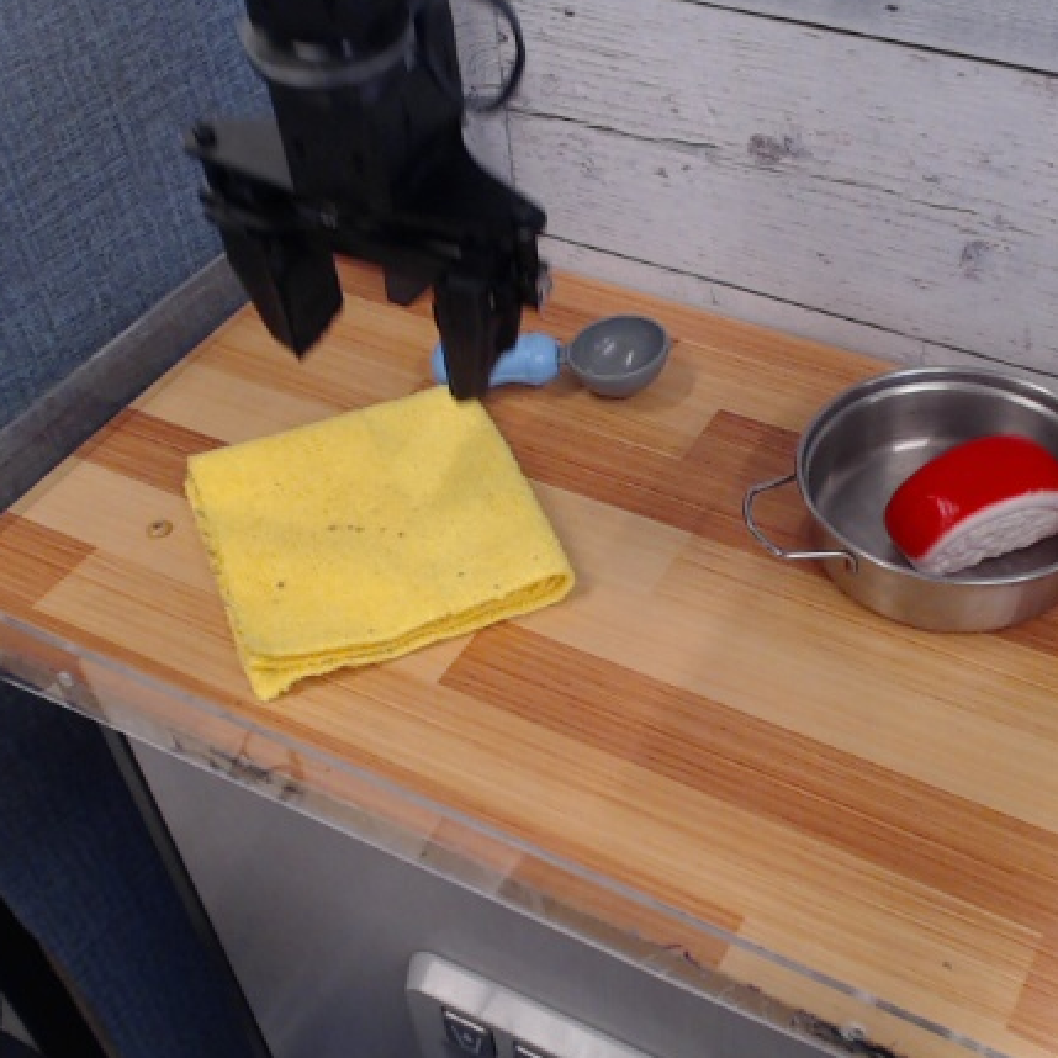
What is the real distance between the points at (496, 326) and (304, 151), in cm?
6.6
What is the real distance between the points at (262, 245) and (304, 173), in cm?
3.3
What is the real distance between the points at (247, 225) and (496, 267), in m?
0.071
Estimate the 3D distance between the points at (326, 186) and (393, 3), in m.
0.051
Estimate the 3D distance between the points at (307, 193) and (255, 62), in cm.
4.4
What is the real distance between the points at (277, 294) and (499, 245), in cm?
7.2
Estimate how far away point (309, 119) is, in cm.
36.5
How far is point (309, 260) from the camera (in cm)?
43.3
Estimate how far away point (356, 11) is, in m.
0.336
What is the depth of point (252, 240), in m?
0.405
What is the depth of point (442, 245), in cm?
40.3
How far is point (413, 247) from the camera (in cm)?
40.3
